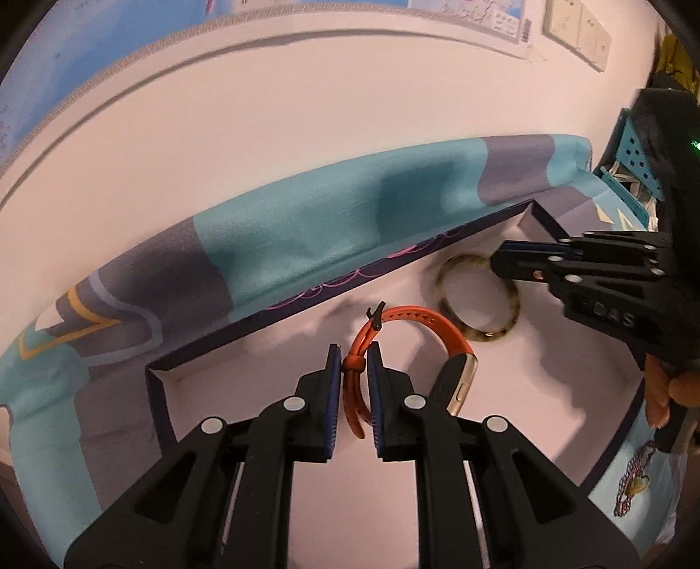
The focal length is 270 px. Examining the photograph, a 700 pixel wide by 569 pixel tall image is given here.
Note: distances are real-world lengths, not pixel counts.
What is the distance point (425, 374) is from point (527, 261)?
0.087 metres

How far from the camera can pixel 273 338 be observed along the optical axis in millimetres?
141

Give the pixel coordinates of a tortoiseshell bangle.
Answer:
(481, 335)

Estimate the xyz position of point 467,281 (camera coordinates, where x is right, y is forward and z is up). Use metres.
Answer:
(0.078, 0.170, 0.001)

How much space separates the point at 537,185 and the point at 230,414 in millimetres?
403

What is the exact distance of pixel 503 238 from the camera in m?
0.191

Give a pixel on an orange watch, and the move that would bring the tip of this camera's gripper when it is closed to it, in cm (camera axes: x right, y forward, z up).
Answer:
(420, 317), offset (3.8, 1.4, 1.5)

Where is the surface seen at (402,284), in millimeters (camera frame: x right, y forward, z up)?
(31, 161, -1)

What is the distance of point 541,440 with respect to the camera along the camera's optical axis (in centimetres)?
11.2

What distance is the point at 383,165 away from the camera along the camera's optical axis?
7.17 inches

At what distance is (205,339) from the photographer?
0.391 ft

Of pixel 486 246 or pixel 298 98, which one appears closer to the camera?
pixel 298 98

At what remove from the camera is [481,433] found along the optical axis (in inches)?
2.39

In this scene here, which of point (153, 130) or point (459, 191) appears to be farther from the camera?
point (459, 191)

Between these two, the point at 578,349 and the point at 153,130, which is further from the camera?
the point at 578,349

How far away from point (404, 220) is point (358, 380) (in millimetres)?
147

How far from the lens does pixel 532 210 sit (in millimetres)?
185

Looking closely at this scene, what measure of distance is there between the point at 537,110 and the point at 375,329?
1.067 ft

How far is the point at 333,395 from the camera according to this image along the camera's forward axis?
0.085 meters

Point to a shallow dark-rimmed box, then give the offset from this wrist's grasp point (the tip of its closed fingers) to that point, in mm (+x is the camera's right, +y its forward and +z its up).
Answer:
[306, 302], offset (-23, 5, 25)
